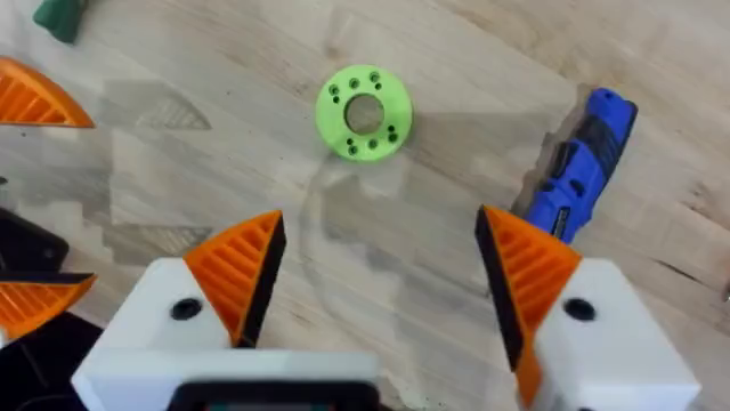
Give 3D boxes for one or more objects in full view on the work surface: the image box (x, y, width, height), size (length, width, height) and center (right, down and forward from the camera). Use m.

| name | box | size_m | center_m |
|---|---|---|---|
| blue cordless screwdriver | [525, 88, 113, 155] | [0.134, 0.049, 0.044] | [0.195, -0.038, 0.382] |
| lime green ring | [316, 65, 97, 97] | [0.086, 0.084, 0.021] | [0.000, -0.086, 0.391] |

